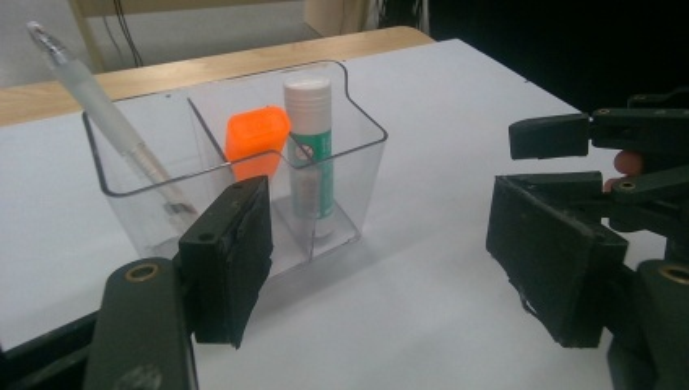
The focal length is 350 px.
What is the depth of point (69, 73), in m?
0.136
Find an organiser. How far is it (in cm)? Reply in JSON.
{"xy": [177, 117], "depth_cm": 17.5}
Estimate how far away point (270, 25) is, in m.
2.134
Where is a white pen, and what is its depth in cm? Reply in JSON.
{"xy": [75, 77], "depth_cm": 13.7}
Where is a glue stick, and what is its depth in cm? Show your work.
Position in the image: (307, 88)
Endpoints: (307, 77), (310, 218)
Apparent size = sqrt((310 - 307)^2 + (218 - 77)^2) = 141 px
True size ≈ 7.5 cm
Depth = focal length * true size / apparent size = 350 * 7.5 / 141 = 18.6 cm
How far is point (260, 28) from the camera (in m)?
2.080
